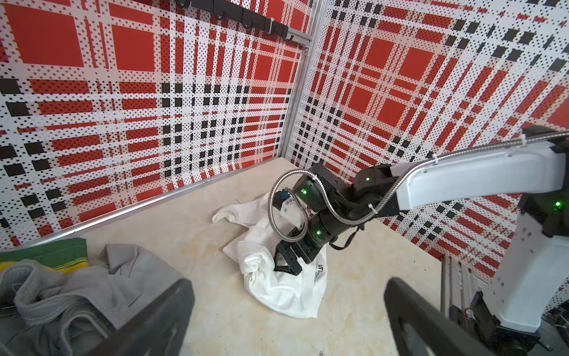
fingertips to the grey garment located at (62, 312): 10.2 inches left, 5.8 inches down and 3.2 inches forward.
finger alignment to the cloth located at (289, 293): 0.2 inches right and 12.0 inches down.
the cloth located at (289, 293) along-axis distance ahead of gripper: 8.3 inches.
